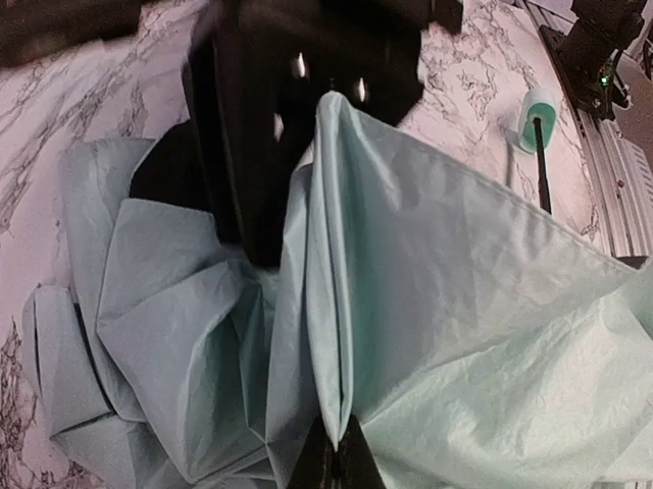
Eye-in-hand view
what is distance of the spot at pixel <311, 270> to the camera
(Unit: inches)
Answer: Around 3 inches.
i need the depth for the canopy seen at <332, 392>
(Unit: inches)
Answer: Its depth is about 3 inches.
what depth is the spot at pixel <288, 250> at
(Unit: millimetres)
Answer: Roughly 86 millimetres from the viewpoint.
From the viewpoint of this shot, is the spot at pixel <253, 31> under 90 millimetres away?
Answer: Yes.
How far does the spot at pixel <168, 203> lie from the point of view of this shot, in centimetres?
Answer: I'd estimate 14 centimetres.
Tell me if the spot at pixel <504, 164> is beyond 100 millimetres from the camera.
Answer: Yes.
